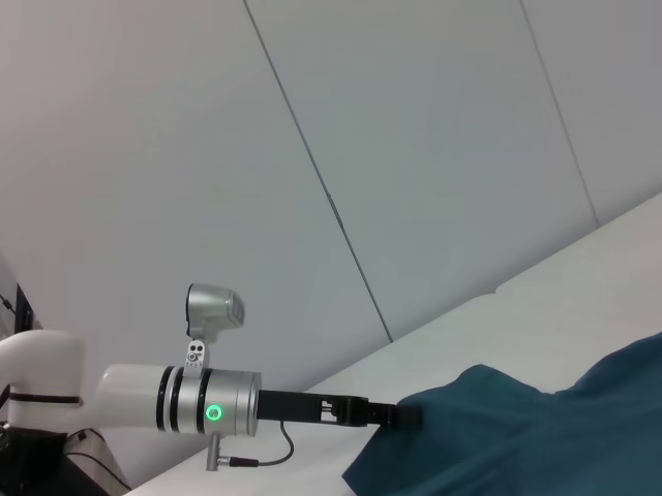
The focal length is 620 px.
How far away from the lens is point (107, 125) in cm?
76.3

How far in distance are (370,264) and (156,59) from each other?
1.254 ft

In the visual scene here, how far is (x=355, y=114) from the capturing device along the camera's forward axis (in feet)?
2.772

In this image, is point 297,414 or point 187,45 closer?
point 297,414

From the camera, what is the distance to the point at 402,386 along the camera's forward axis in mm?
722

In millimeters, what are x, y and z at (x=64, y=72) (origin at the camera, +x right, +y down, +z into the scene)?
(-320, -209, 744)

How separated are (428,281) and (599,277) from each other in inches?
8.98

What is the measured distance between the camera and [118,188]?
77.4 centimetres

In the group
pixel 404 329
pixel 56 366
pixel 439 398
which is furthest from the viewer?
pixel 404 329

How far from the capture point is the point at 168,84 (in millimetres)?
777

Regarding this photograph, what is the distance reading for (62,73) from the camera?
2.440 ft

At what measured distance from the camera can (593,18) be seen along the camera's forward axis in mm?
923

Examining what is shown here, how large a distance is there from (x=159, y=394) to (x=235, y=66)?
1.504 ft

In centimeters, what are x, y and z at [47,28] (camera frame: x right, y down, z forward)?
(-33.5, -25.8, 73.3)

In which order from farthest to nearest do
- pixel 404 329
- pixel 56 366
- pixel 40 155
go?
pixel 404 329, pixel 40 155, pixel 56 366

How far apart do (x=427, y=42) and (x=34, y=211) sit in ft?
1.793

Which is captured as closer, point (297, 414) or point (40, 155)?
point (297, 414)

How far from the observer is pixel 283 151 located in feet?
2.707

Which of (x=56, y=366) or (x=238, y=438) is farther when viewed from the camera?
(x=238, y=438)

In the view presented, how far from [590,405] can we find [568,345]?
0.435 ft

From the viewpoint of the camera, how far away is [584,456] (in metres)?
0.469

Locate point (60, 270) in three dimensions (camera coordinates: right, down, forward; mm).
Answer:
(-334, 24, 765)

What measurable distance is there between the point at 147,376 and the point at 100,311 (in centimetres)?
31.5
